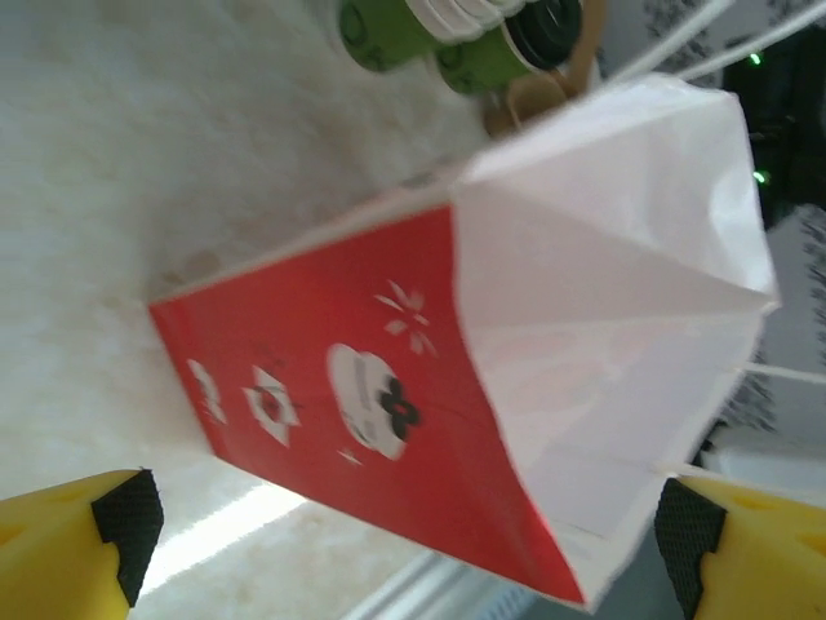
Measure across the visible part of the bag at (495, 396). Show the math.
Physical size: about 26.6 cm
Endpoints: (297, 491), (770, 267)
Apparent size = sqrt((770 - 297)^2 + (491 - 267)^2) = 523 px
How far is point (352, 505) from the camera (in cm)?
20.6
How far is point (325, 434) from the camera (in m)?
0.194
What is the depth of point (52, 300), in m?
0.281
